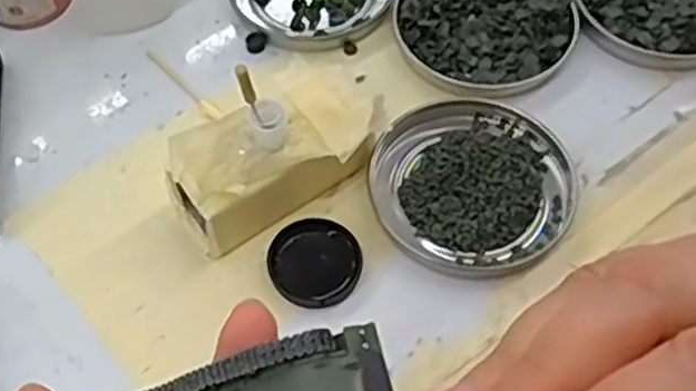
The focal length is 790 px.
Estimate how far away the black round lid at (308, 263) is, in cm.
30.5
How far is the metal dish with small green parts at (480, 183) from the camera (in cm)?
31.5
